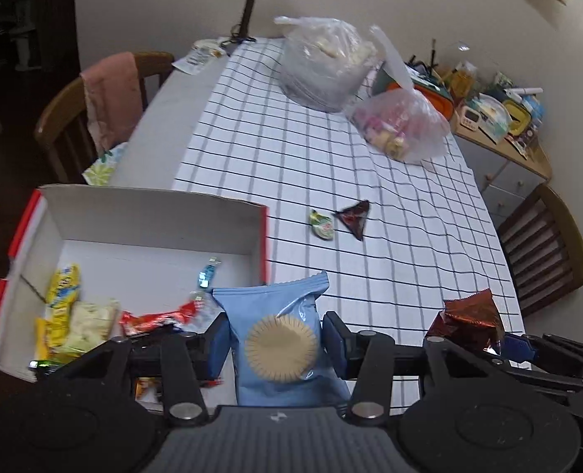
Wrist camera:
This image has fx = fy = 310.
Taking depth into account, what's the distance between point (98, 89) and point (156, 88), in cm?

~22.1 cm

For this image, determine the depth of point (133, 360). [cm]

~7.7 cm

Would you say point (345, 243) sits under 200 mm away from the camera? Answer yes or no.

no

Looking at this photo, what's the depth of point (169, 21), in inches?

~30.8 in

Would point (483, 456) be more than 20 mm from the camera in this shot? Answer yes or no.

yes

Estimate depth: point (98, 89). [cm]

~57.5 cm

